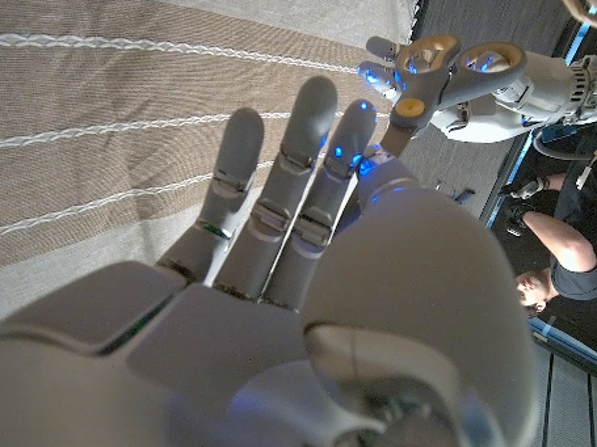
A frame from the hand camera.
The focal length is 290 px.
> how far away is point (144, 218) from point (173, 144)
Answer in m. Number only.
0.139
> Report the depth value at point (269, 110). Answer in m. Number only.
0.684
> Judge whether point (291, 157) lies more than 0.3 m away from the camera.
no
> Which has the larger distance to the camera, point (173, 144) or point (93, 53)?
point (173, 144)
